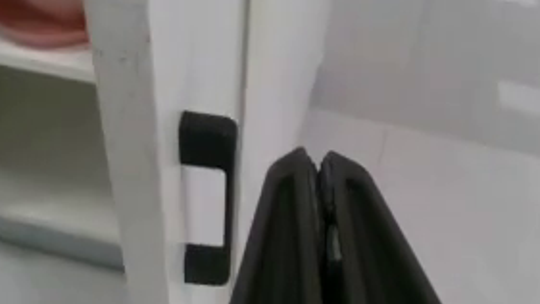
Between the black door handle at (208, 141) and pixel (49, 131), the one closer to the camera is the black door handle at (208, 141).
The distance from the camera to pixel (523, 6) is 44.1 inches.
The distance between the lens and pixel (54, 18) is 29.4 inches.
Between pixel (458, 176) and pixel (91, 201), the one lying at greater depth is pixel (458, 176).
